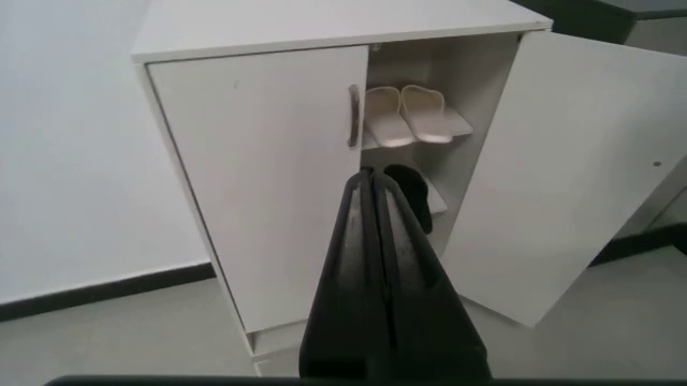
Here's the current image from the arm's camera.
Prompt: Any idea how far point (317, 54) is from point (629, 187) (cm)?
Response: 46.9 cm.

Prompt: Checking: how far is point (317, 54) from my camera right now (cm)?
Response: 37.5 cm.

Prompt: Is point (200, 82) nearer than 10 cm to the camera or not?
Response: No.

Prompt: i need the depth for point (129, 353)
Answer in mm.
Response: 837 mm.

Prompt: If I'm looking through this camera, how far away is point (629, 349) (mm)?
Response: 913 mm.

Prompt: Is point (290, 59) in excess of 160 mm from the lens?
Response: Yes.

